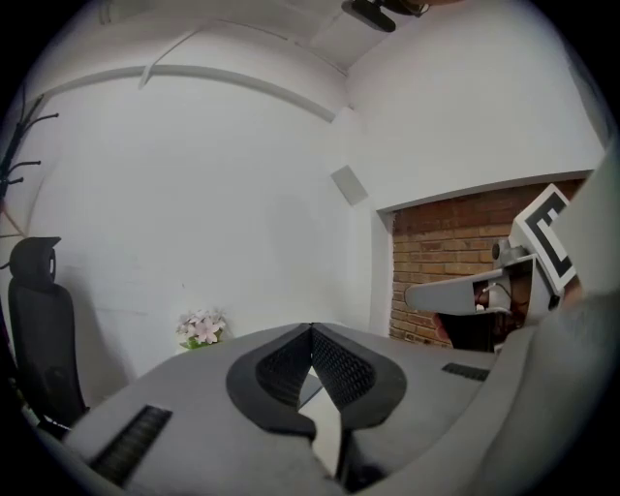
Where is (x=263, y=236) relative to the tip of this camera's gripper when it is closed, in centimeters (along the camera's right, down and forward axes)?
(-22.7, -10.6, 52.8)

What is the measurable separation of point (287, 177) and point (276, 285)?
55.2 cm

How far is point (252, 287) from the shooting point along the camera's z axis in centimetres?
59.3

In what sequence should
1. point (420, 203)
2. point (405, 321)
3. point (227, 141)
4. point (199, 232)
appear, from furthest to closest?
1. point (405, 321)
2. point (420, 203)
3. point (227, 141)
4. point (199, 232)

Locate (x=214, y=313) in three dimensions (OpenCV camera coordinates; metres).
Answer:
(-0.349, 0.234, 0.444)

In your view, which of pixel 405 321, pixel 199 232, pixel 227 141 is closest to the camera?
pixel 199 232

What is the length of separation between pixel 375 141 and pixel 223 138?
0.939m

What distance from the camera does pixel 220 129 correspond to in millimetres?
539

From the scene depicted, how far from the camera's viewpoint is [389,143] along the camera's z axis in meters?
0.744

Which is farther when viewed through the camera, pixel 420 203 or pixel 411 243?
pixel 411 243

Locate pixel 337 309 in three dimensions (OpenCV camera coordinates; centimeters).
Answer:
(15.6, 36.9, 83.5)

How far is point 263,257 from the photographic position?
0.632 m

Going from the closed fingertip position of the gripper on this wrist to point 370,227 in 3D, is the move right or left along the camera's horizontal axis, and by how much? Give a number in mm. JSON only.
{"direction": "right", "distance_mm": 336}

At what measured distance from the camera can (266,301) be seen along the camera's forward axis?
62.0 cm

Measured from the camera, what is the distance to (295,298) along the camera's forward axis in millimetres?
697

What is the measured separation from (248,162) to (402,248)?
39.35 inches

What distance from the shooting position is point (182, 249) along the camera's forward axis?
45.7 cm

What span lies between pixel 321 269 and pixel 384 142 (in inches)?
36.03

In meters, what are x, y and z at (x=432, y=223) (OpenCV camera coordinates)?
(0.682, -0.143, 0.682)

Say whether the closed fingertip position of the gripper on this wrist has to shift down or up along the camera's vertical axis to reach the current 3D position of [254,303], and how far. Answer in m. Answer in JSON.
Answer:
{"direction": "down", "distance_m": 0.188}

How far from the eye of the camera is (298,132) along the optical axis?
78.9 cm

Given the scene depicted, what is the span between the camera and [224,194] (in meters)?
0.556

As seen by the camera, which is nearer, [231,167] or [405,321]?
[231,167]

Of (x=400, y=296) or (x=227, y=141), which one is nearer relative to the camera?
(x=227, y=141)

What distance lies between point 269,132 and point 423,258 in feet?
3.727

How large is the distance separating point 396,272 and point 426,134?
843mm

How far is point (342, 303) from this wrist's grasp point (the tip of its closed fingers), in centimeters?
82.3
